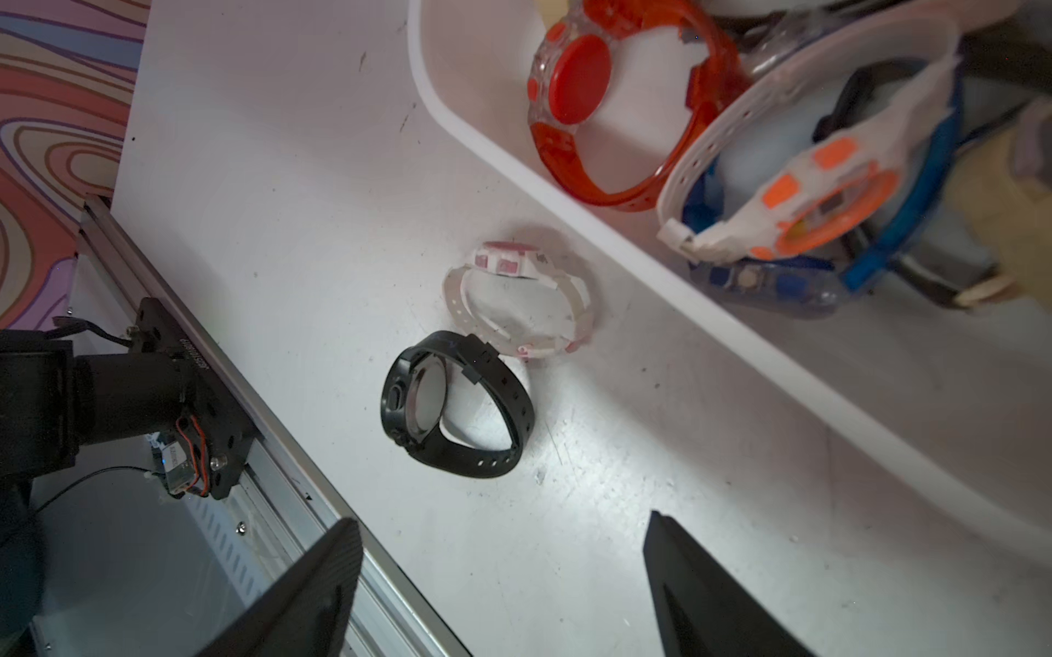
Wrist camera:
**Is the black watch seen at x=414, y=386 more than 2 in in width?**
Yes

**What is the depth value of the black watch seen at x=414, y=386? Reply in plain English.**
Looking through the camera, the black watch seen at x=414, y=386 is about 0.170 m away.

